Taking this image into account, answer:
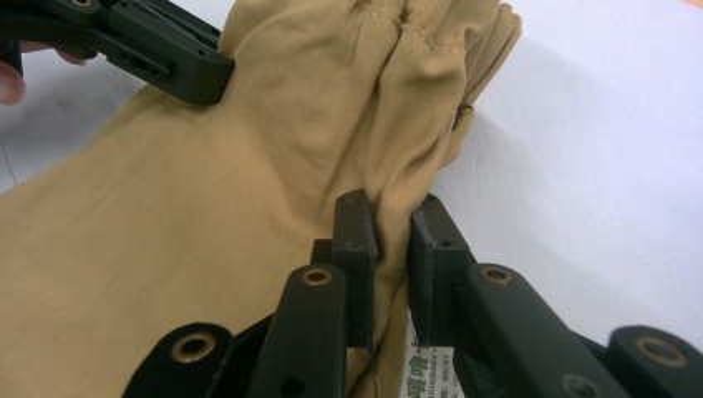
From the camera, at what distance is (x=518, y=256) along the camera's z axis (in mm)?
131

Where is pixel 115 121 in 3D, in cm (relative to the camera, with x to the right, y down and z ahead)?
(-11.2, -3.7, 17.1)

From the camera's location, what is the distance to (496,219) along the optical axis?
0.138m

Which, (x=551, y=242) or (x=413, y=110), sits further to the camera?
(x=551, y=242)

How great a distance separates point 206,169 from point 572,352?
0.130 metres

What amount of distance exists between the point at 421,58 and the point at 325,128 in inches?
1.23

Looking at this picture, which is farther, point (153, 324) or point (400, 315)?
point (153, 324)

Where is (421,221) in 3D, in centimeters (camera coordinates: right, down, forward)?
(1.7, 0.5, 8.5)

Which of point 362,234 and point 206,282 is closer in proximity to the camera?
point 362,234

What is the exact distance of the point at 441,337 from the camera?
0.079 metres

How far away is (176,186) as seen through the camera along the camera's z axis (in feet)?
0.459

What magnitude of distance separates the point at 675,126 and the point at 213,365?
0.186 metres

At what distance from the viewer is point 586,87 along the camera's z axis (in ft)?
0.523

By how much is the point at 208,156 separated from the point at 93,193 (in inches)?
1.99

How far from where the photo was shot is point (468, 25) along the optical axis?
0.089 meters

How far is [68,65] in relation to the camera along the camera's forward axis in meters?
0.215

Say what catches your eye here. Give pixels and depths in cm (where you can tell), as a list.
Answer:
- white label (426,368)
- cloth (206,224): 13.0 cm

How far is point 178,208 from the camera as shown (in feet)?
0.443
